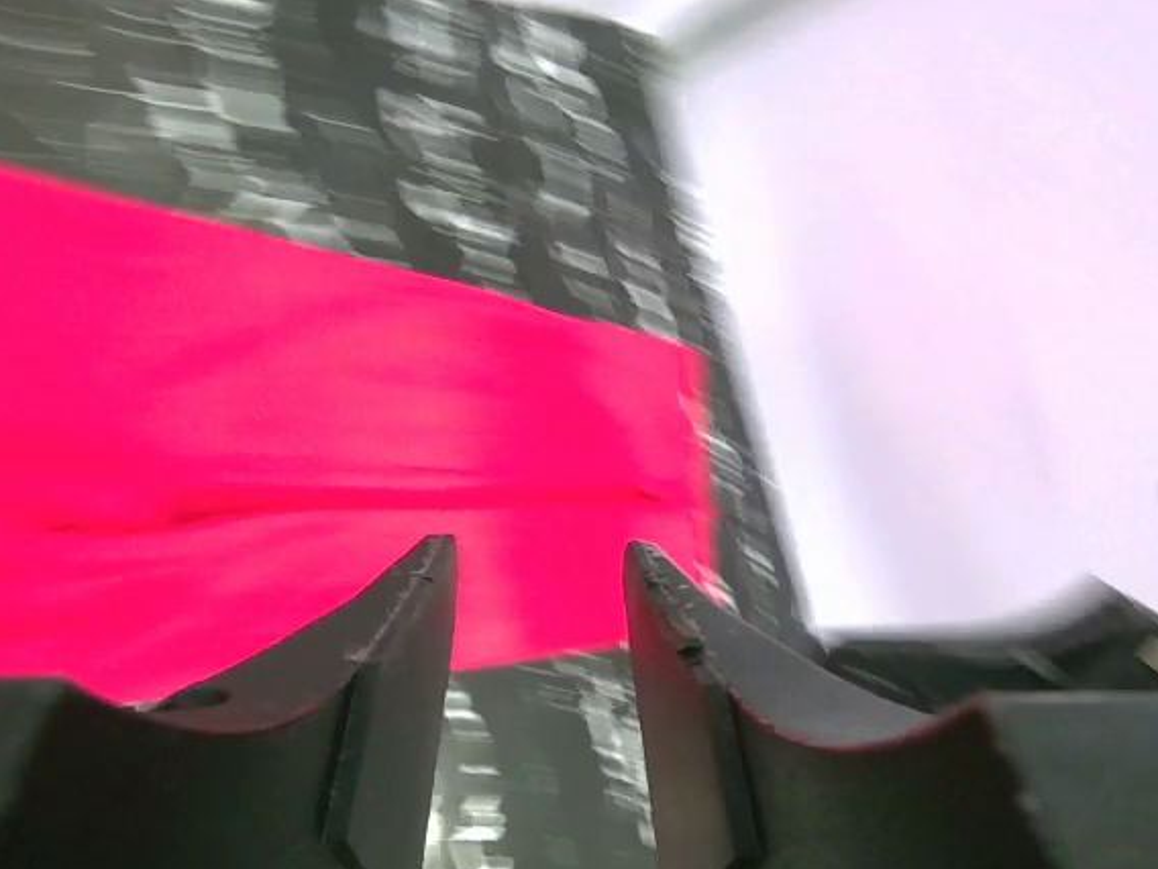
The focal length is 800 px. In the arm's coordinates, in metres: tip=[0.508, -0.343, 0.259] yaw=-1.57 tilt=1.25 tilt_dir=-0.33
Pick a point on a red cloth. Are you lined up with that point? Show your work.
Red cloth: pixel (182, 427)
Where the gripper would land if lowered straight down: (113, 609)
Offset right in the picture ≈ 0.018 m
Offset up in the picture ≈ 0.080 m
Picture right, in the arm's axes = (cos(yaw), sin(yaw)) = (cos(-1.57), sin(-1.57)) = (0.001, -1.000)
Picture up, in the arm's axes = (-sin(yaw), cos(yaw)) = (1.000, 0.001)
Move = offset right × picture right + offset up × picture up = 0.018 × (0.001, -1.000) + 0.080 × (1.000, 0.001) = (0.080, -0.018) m
Goal = tip + move = (0.508, -0.343) + (0.080, -0.018) = (0.588, -0.361) m
Length of the move = √(0.080² + (-0.018)²) = 0.082 m
Lined up (within 0.02 m)? 0.082 ≥ 0.02, so no
